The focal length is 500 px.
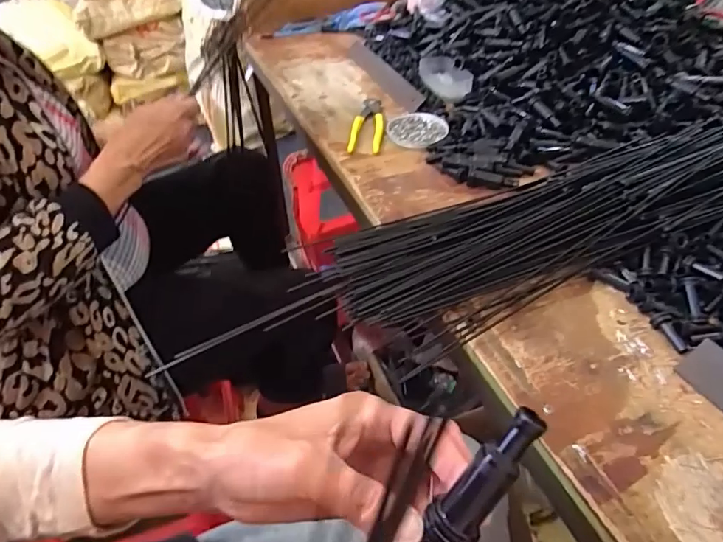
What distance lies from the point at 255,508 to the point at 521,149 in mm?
560

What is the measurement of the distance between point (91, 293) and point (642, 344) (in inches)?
24.11

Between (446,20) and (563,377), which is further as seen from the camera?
(446,20)

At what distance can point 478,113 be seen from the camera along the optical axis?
0.744m

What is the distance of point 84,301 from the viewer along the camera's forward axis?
1.988 ft

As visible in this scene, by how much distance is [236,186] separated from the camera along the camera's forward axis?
1.022 meters

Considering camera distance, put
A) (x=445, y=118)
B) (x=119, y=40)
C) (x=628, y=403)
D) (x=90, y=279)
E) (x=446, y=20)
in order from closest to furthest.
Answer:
(x=628, y=403) < (x=90, y=279) < (x=445, y=118) < (x=446, y=20) < (x=119, y=40)

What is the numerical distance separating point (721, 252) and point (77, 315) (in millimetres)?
710

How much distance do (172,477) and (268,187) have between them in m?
0.795

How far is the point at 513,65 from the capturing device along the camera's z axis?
2.581ft

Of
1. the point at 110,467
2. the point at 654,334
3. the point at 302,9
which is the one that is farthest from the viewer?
the point at 302,9

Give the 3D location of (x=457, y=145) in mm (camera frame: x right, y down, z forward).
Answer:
(139, -181, 690)

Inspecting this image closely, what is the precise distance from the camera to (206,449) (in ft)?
0.890

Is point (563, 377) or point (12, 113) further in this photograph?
point (12, 113)

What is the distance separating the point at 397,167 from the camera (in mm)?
677

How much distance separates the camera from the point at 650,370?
16.54 inches

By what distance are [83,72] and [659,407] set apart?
221.0cm

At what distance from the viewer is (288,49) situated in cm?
102.5

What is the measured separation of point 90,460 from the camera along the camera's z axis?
317mm

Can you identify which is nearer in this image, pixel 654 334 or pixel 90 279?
pixel 654 334

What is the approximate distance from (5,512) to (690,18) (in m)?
1.050

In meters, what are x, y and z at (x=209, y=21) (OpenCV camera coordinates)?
(-0.534, -0.897, 1.742)

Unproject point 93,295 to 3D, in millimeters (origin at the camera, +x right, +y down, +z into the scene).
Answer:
(-326, 27, 625)
